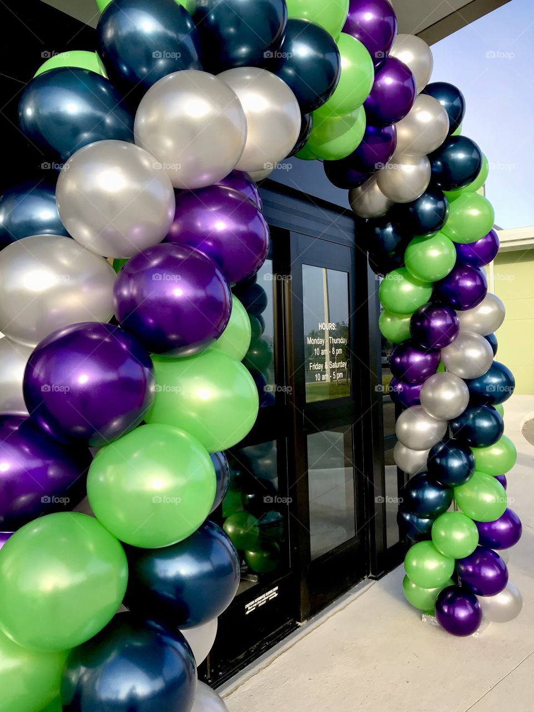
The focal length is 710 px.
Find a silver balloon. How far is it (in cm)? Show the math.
Pixel: (115, 198)
Opposite edges: (67, 162), (164, 235)
Span in the image = √((164 − 67)² + (235 − 162)²) = 121 px
Physical span ≈ 26.6 cm
Distance from the camera = focal length × physical span ÷ span in the image = 710 × 26.6 ÷ 121 = 156.1 cm
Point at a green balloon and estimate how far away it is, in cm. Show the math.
Pixel: (152, 485)
Opposite edges: (91, 505), (212, 467)
Span in the image = √((212 − 91)² + (505 − 467)²) = 127 px
Physical span ≈ 25.8 cm
Distance from the camera = focal length × physical span ÷ span in the image = 710 × 25.8 ÷ 127 = 144.2 cm
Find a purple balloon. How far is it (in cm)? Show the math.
Pixel: (88, 383)
Opposite edges: (24, 393), (152, 373)
Span in the image = √((152 − 24)² + (393 − 373)²) = 130 px
Physical span ≈ 26.0 cm
Distance from the camera = focal length × physical span ÷ span in the image = 710 × 26.0 ÷ 130 = 142.0 cm
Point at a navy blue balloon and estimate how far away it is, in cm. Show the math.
Pixel: (184, 578)
Opposite edges: (124, 601), (238, 558)
Span in the image = √((238 − 124)² + (601 − 558)²) = 122 px
Physical span ≈ 26.0 cm
Distance from the camera = focal length × physical span ÷ span in the image = 710 × 26.0 ÷ 122 = 151.3 cm
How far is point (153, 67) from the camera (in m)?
1.680
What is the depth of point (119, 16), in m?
1.630
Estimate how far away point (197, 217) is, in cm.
170.9
